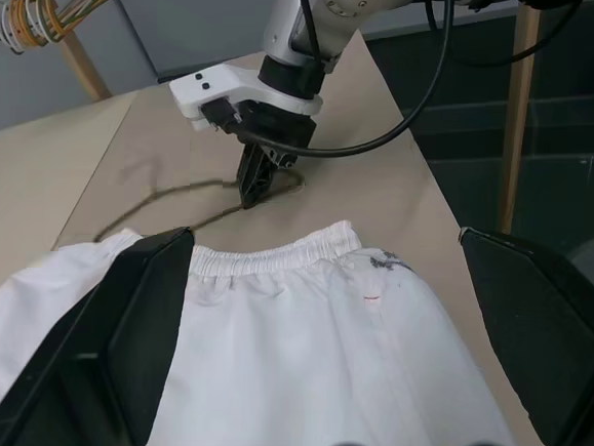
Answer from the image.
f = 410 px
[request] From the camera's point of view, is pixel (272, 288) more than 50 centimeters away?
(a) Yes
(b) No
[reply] (b) No
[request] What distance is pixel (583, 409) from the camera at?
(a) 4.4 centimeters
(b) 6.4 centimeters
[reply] (b) 6.4 centimeters
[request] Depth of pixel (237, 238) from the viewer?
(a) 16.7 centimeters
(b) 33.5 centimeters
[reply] (b) 33.5 centimeters
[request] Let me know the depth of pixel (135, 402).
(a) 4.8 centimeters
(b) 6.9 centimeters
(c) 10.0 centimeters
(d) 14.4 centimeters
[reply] (b) 6.9 centimeters
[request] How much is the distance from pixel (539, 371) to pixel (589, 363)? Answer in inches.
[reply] 0.5 inches
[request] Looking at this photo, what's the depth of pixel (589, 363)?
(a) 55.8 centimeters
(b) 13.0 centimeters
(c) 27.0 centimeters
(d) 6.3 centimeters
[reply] (d) 6.3 centimeters
